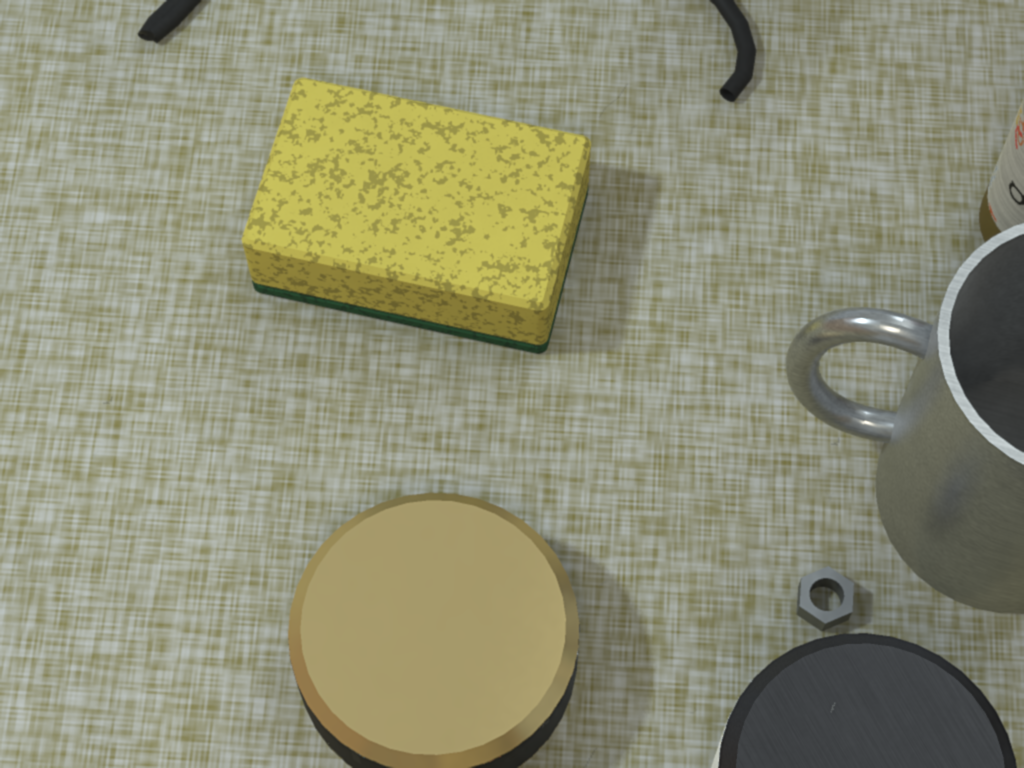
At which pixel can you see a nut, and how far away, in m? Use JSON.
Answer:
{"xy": [832, 583], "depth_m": 0.642}

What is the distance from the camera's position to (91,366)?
0.679 meters

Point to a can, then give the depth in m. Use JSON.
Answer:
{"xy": [434, 636], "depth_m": 0.605}

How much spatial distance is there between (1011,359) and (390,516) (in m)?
0.202

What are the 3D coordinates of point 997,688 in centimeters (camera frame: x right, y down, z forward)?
(14.7, 9.2, 63.4)

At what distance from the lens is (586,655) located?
63.8 cm

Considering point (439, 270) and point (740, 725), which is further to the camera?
point (439, 270)

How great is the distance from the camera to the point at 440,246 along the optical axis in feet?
2.157

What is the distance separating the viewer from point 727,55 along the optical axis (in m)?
0.727

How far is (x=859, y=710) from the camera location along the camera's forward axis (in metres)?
0.518

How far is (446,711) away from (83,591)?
12.9 centimetres

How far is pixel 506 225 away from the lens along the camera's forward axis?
26.00 inches

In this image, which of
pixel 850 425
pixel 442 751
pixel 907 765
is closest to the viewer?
pixel 907 765

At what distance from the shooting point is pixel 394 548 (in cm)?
61.6

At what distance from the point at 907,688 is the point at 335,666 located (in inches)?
6.68

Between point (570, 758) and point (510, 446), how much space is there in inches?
4.04

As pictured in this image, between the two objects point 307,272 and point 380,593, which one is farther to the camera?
point 307,272

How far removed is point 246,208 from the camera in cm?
70.3

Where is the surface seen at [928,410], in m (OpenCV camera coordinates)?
(0.115, 0.007, 0.579)
